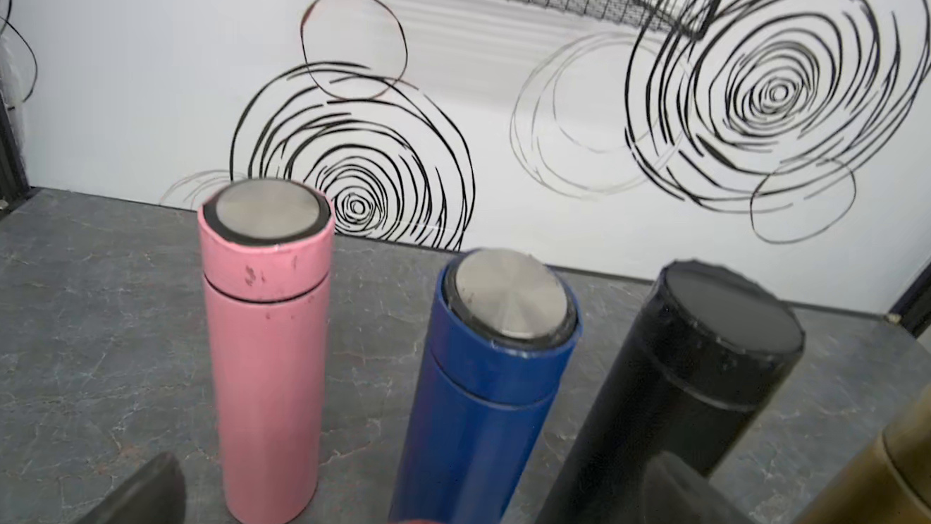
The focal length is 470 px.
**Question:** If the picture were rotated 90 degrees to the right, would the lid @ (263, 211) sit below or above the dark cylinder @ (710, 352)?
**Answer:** Above.

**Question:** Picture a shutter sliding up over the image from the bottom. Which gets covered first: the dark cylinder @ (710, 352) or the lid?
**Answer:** The dark cylinder.

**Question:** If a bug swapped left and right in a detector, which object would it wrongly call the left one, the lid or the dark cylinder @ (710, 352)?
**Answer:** The dark cylinder.

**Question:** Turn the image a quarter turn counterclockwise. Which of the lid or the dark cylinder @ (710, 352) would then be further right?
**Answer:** The dark cylinder.

